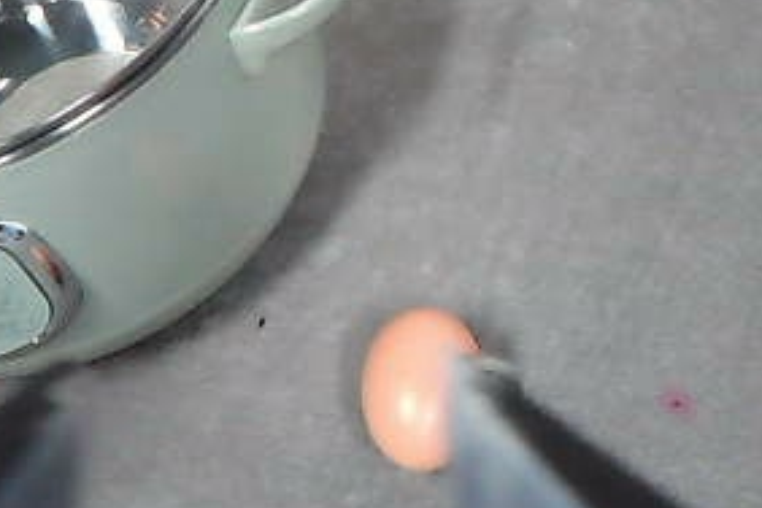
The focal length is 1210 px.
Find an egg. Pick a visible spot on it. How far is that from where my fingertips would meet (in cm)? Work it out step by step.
Where the fingertips would meet: at (285, 385), depth: about 13.4 cm
Egg: at (406, 390), depth: about 40.9 cm
Forward = object depth - fingertip depth = 40.9 - 13.4 = 27.5 cm
Right of the fingertips: about 4.1 cm
Down from the fingertips: about 5.5 cm
Distance = sqrt(forward^2 + right^2 + down^2) = sqrt(27.5^2 + 4.1^2 + 5.5^2) = 28.3 cm
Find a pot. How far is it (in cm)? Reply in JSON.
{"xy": [101, 222], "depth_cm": 41.2}
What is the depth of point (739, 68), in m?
0.502
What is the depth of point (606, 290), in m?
0.454
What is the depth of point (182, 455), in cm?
45.2
